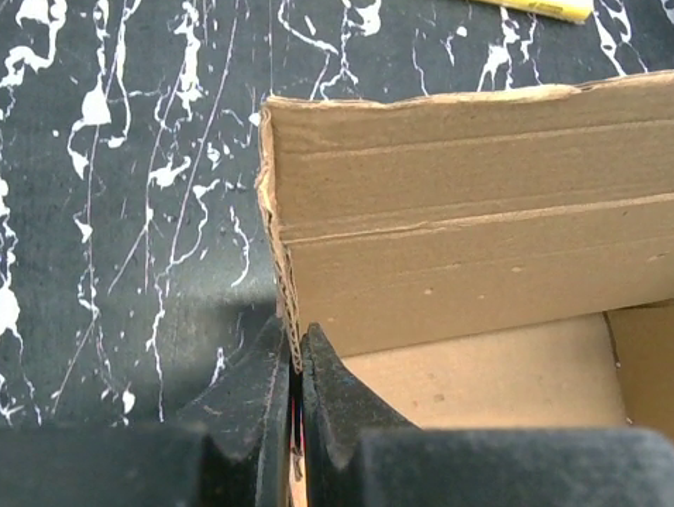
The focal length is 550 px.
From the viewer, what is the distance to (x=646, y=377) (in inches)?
10.33

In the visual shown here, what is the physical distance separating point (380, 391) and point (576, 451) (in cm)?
23.5

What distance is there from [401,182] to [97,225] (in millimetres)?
182

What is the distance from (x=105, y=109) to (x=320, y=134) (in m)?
0.200

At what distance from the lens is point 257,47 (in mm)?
297

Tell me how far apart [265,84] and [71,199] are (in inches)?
4.56

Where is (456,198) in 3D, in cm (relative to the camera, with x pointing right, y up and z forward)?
(3.0, 1.4, 14.2)

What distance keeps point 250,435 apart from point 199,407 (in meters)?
0.017

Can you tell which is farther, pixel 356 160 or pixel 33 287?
pixel 33 287

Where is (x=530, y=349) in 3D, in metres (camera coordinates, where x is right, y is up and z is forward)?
(0.096, -0.048, 0.278)

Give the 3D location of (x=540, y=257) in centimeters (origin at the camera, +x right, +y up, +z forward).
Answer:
(6.7, -0.1, 18.5)

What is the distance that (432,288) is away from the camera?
195 millimetres

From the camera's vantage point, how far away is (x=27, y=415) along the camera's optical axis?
0.236 metres

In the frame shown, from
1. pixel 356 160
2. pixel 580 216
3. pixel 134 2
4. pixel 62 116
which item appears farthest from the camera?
pixel 134 2

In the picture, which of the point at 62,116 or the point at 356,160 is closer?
the point at 356,160

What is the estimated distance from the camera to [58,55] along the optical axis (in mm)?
270

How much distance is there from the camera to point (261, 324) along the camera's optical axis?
26.9cm

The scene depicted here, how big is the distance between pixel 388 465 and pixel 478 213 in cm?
12.6

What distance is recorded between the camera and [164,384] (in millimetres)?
252

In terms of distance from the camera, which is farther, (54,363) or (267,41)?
(267,41)

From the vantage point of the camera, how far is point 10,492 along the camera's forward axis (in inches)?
1.17

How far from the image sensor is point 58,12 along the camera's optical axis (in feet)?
0.900

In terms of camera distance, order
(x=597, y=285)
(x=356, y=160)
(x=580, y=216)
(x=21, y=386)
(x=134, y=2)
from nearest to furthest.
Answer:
(x=356, y=160)
(x=580, y=216)
(x=597, y=285)
(x=21, y=386)
(x=134, y=2)
